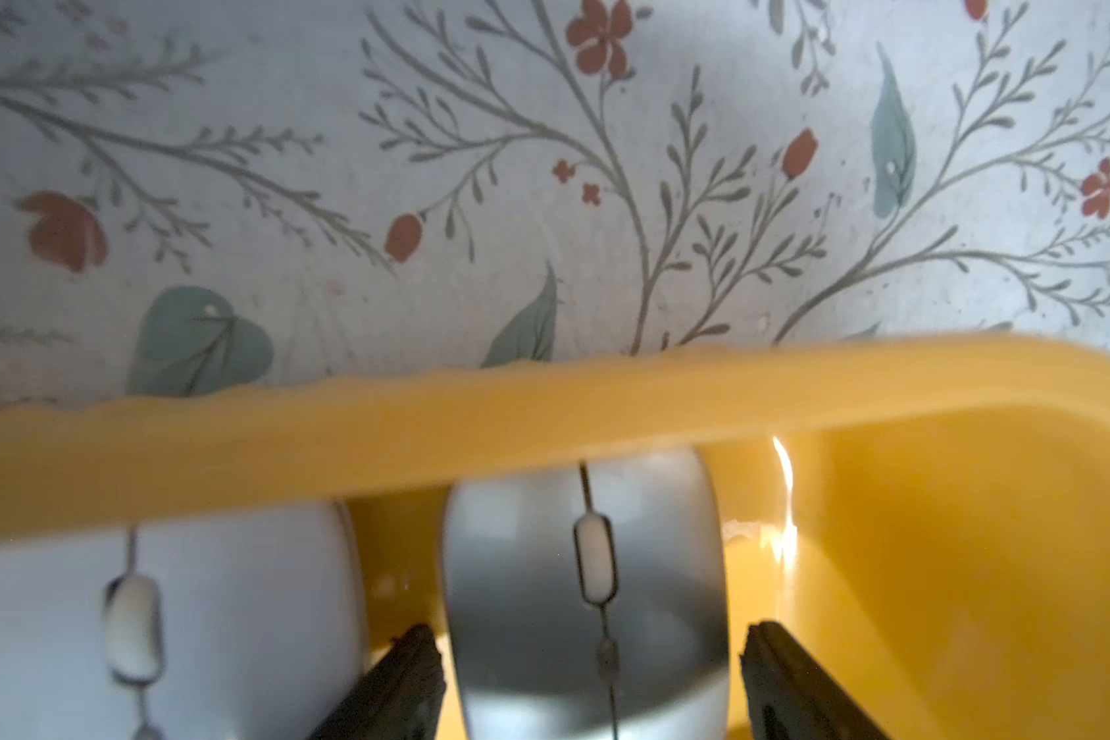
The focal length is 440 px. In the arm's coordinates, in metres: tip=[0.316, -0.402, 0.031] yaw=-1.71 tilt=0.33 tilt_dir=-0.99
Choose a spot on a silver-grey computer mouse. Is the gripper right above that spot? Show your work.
Silver-grey computer mouse: pixel (572, 615)
Going straight down, the gripper lands at: (588, 645)
Gap right in the image ≈ -0.006 m
Gap up in the image ≈ 0.019 m
Image right, in the arm's axes = (cos(yaw), sin(yaw)) = (cos(-1.71), sin(-1.71)) = (-0.139, -0.990)
Image up, in the arm's axes = (-sin(yaw), cos(yaw)) = (0.990, -0.139)
Move = gap right × image right + gap up × image up = -0.006 × (-0.139, -0.990) + 0.019 × (0.990, -0.139) = (0.020, 0.003) m
New position = tip + move = (0.316, -0.402) + (0.020, 0.003) = (0.336, -0.399) m
Length of the move = √(0.020² + 0.003²) = 0.02022 m
Lined up (within 0.02 m)? 0.02022 ≥ 0.02, so no
